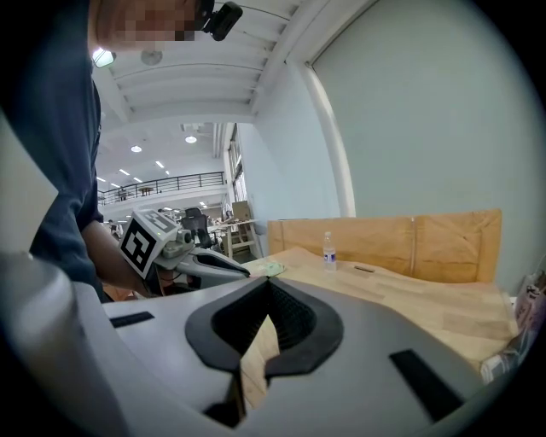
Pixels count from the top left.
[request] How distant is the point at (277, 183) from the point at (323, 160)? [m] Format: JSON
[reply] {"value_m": 0.80}
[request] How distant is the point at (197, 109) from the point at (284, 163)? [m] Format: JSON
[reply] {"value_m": 1.66}
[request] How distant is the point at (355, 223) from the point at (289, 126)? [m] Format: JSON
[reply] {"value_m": 1.15}
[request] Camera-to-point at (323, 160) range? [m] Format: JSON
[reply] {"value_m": 0.91}
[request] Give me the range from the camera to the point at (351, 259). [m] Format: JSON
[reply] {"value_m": 0.75}
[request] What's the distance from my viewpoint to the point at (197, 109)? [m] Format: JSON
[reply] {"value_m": 1.49}
